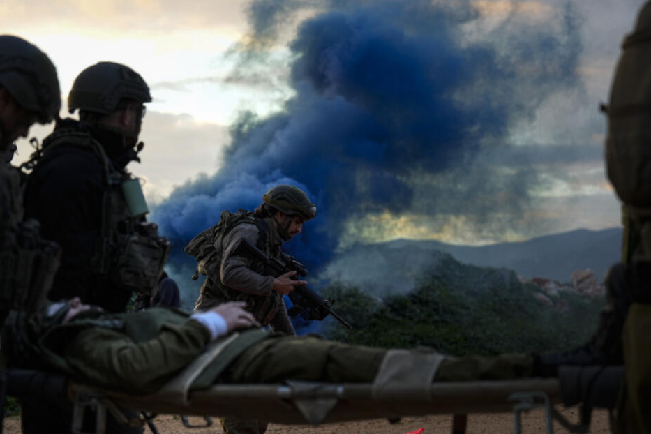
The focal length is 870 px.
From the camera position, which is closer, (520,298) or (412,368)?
(412,368)

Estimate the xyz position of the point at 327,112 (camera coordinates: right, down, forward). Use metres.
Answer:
(0.05, -2.34, 19.57)

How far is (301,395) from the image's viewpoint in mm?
3760

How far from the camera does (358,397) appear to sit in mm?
3712

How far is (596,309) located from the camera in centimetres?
493

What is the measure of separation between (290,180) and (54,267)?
14.8 m

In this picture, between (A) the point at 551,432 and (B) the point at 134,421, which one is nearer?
(A) the point at 551,432

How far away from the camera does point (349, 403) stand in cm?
379

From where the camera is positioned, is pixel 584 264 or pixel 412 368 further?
pixel 584 264

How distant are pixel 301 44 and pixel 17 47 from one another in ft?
52.7

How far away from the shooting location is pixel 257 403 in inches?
153

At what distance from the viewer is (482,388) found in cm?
351

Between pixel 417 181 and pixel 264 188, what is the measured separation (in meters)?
3.36

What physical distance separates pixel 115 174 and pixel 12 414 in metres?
10.2

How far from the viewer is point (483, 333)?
1689 centimetres

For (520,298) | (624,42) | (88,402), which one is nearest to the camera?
(624,42)

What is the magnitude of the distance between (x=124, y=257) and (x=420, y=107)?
14884mm

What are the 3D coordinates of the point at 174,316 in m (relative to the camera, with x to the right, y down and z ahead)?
(-0.79, 0.52, 4.53)

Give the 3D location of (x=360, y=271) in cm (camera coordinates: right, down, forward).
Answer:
(77, 120, 1934)

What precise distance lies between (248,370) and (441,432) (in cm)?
734

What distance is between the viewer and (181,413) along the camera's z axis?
4097 millimetres

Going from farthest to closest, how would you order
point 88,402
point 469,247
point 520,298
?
point 469,247, point 520,298, point 88,402

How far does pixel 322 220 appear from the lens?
18831 millimetres
